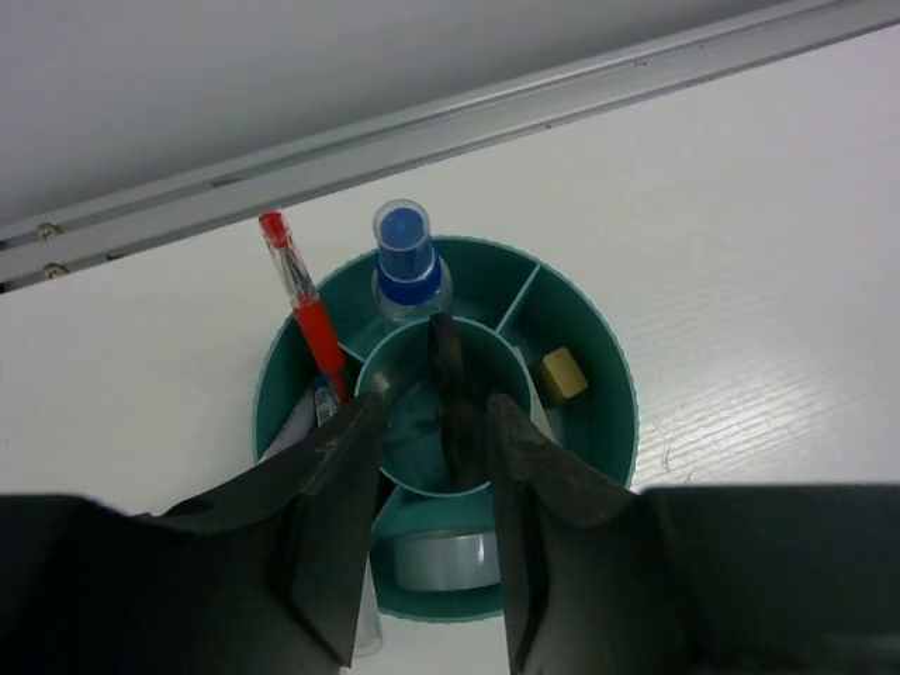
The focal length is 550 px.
The arm's lateral step to align the jaws with the blue-capped glue bottle at x=411, y=277 is 0.008 metres left.
The left-right offset of the red pen at x=307, y=305 with respect to the end effector is 0.047 metres left.
Along the gripper's pointing direction, the blue-capped glue bottle at x=411, y=277 lies ahead of the fingertips by 0.048 metres.
